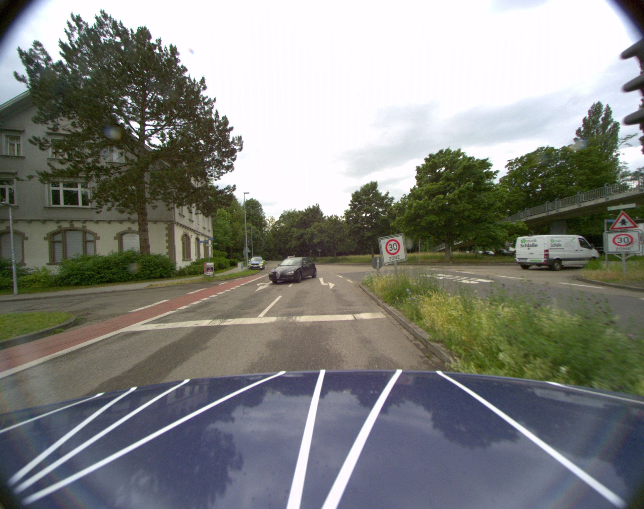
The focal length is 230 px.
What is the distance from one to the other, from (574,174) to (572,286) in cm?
2838

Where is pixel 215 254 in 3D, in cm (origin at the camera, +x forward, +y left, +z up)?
(3719, 1771, 47)

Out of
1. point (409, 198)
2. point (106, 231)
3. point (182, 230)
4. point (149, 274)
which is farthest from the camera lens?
point (409, 198)

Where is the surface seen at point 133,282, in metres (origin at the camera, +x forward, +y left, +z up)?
(14.83, 12.47, -1.65)

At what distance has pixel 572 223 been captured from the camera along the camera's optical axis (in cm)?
2827

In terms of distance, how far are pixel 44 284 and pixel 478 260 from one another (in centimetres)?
3701

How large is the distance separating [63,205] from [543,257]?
111 feet

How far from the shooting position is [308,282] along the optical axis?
13382mm

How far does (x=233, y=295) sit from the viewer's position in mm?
10101

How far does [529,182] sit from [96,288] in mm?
47222

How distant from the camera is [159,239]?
61.7 feet

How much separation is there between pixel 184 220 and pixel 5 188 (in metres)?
11.0

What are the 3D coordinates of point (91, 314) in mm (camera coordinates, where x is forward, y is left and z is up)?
(7866, 8068, -1983)

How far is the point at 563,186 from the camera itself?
2691 centimetres

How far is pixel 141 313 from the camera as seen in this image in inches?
297

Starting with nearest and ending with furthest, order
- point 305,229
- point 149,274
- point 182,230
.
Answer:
point 149,274 < point 182,230 < point 305,229

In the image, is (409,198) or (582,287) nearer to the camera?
(582,287)

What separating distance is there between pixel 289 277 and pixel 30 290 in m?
14.6

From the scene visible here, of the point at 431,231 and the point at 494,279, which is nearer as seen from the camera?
the point at 494,279

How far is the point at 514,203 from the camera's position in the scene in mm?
32123

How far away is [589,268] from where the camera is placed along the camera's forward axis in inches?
443

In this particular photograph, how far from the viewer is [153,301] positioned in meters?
9.52

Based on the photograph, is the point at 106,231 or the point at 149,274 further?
the point at 106,231
